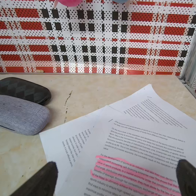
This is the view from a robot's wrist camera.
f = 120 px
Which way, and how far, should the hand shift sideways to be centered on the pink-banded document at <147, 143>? right by 0.062 m
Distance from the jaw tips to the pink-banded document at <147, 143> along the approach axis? 0.122 m
